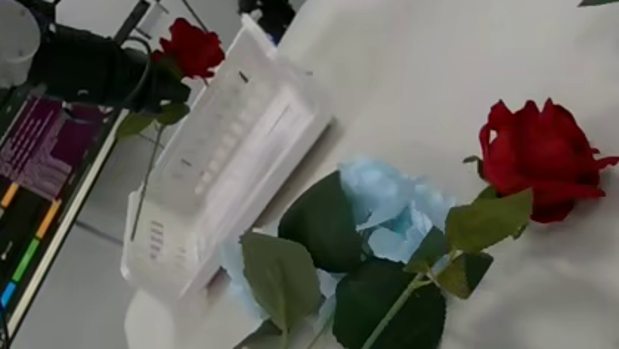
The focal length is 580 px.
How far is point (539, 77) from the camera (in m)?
0.45
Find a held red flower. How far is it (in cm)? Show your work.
Location: (192, 49)
Endpoints: (170, 35), (215, 67)
Size in pixels = √((215 - 170)² + (67 - 35)²) = 55 px
Physical size ≈ 7.0 cm
Depth = focal length · physical size / size in pixels = 580 · 7.0 / 55 = 73.8 cm
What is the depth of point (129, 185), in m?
2.35
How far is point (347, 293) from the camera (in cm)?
46.5
